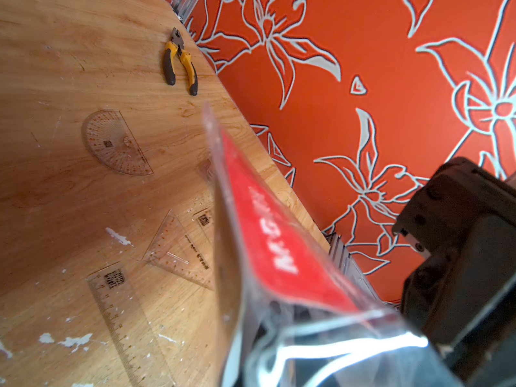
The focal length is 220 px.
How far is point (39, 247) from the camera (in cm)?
19.1
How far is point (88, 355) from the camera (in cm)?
18.5
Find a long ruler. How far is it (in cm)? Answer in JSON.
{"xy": [143, 359], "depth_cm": 21.0}
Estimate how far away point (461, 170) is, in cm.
11.3
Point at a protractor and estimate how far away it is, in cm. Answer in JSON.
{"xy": [110, 143], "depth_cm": 27.6}
